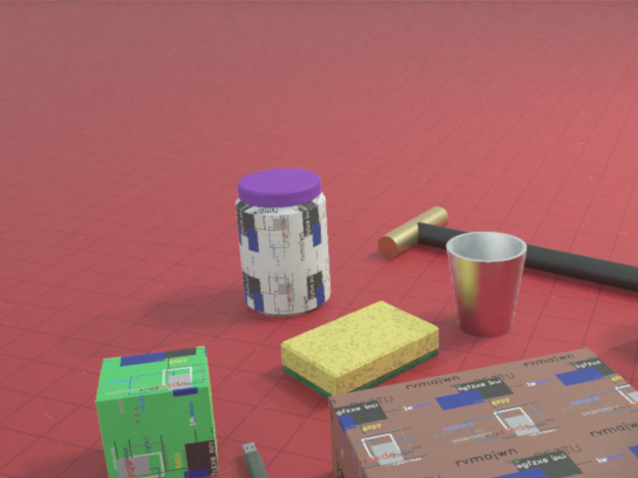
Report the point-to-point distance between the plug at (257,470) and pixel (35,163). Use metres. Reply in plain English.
Close to 0.93 metres.
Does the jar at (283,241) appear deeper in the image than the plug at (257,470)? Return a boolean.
True
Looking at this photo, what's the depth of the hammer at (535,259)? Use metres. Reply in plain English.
The hammer at (535,259) sits about 0.85 metres away.
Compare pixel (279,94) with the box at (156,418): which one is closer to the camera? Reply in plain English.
The box at (156,418), I think.
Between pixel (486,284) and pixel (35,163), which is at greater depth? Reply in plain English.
Pixel (35,163) is the farther one.
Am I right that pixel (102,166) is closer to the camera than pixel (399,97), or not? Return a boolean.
True
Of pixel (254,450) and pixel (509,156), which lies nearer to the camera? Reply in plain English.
pixel (254,450)
